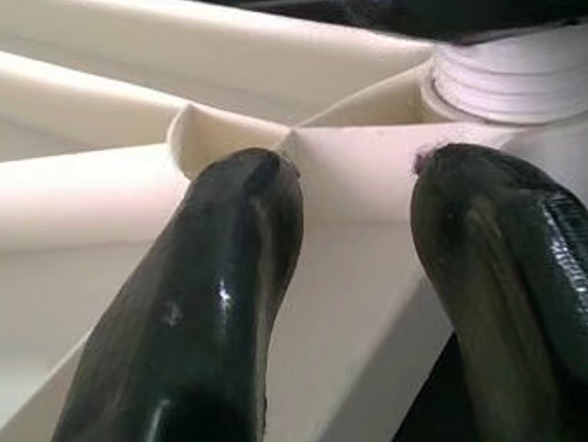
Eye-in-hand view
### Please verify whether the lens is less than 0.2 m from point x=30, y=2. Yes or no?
no

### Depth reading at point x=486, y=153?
0.091 m or so.

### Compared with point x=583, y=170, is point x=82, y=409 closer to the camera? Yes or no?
yes

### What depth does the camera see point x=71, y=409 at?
Somewhere near 0.062 m.

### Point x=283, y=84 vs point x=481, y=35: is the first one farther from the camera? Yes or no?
yes

